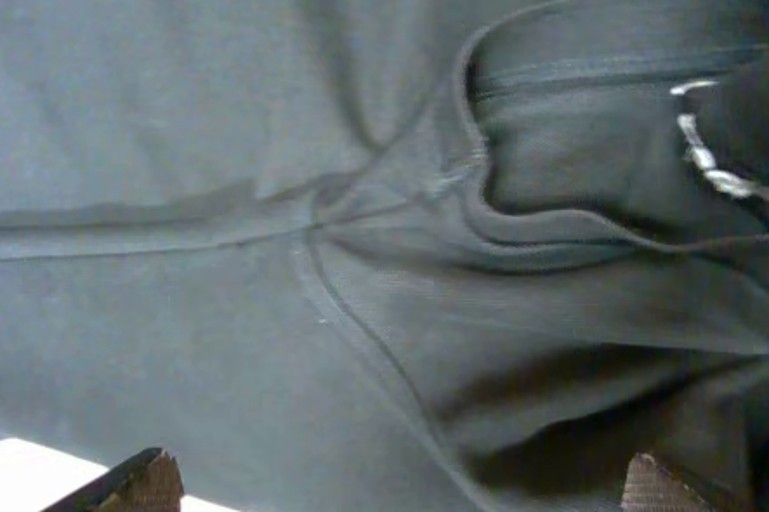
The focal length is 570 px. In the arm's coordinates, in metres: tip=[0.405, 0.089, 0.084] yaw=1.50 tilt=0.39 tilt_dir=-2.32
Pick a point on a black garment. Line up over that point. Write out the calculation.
Black garment: at (292, 257)
Going straight down, the gripper lands at: (488, 337)
Error right in the image ≈ -0.072 m
Error up in the image ≈ 0.020 m
Image right, in the arm's axes = (cos(yaw), sin(yaw)) = (cos(1.50), sin(1.50)) = (0.071, 0.997)
Image up, in the arm's axes = (-sin(yaw), cos(yaw)) = (-0.997, 0.071)
Move = error right × image right + error up × image up = -0.072 × (0.071, 0.997) + 0.020 × (-0.997, 0.071) = (-0.025, -0.070) m
Goal = tip + move = (0.405, 0.089) + (-0.025, -0.070) = (0.380, 0.019) m
Length of the move = √((-0.025)² + (-0.070)²) = 0.074 m
Lined up already (within 0.02 m)? 0.074 ≥ 0.02, so no
